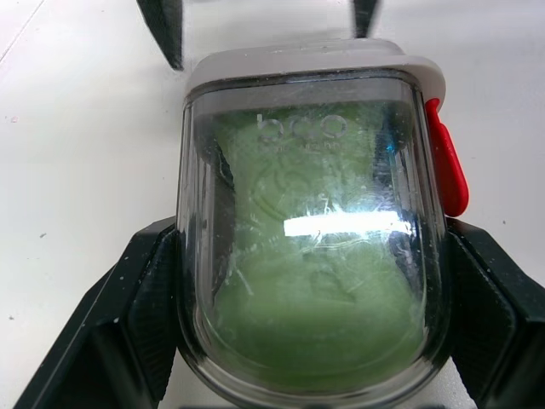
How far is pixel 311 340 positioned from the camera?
6.6 centimetres

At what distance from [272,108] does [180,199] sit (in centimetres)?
3.1

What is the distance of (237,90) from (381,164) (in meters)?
0.039

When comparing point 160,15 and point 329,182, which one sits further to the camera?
point 160,15

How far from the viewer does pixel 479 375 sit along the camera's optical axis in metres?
0.066

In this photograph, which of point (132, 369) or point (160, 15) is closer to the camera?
point (132, 369)

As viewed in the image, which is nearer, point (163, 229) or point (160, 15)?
point (163, 229)

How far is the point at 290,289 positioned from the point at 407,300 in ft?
0.078

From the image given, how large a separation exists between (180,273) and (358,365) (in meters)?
0.043

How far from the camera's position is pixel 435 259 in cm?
7.3

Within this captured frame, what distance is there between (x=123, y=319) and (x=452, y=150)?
8.3 centimetres

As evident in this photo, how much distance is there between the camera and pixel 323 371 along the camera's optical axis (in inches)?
2.57

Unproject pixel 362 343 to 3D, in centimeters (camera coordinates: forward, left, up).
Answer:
(6.6, -1.7, -2.8)

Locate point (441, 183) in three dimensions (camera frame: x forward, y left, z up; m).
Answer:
(0.085, -0.043, 0.005)

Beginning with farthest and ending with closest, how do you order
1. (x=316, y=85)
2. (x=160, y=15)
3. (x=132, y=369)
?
(x=160, y=15) → (x=316, y=85) → (x=132, y=369)

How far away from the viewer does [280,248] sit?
7.2 cm

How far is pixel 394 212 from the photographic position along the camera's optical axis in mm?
74

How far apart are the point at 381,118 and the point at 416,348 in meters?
0.052

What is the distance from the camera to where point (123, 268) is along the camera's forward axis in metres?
0.066

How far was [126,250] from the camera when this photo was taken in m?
0.071

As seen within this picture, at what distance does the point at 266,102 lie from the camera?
0.267 feet

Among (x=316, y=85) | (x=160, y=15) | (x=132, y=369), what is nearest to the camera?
(x=132, y=369)

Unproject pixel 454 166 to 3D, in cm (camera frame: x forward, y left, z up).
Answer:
(8.3, -4.5, 0.9)
